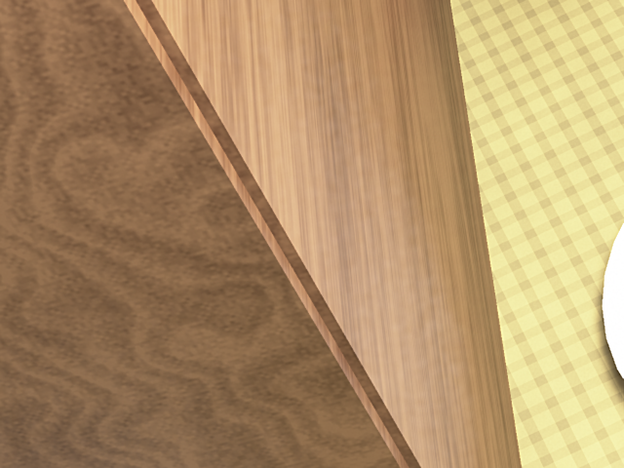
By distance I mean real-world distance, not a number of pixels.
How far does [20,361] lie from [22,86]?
111 millimetres

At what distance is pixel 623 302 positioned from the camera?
855 mm

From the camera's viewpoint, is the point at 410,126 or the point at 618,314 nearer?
the point at 410,126

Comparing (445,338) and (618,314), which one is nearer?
(445,338)

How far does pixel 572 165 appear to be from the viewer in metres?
0.93

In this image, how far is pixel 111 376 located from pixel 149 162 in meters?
0.09

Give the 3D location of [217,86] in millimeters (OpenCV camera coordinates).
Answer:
(-24, -37, 519)

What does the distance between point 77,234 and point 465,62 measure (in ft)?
1.58

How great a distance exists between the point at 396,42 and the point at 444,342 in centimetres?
13.9

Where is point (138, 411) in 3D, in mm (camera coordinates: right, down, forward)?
(-50, 52, 597)

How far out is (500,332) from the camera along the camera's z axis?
2.906ft

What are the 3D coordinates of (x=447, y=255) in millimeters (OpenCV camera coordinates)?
(53, 9, 800)

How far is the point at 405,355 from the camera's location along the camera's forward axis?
665mm

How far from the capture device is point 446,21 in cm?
98.1

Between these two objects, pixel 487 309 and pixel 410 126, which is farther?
pixel 487 309

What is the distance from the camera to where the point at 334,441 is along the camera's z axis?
24.23 inches

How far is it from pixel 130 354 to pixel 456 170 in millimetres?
337

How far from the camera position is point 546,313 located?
88.5 centimetres

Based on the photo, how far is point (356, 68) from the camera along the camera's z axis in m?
0.71

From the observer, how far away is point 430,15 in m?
0.93

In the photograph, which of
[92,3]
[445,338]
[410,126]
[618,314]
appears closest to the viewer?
[92,3]

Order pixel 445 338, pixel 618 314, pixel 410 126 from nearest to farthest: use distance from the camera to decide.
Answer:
pixel 445 338 < pixel 410 126 < pixel 618 314

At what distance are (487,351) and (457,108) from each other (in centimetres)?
14.9
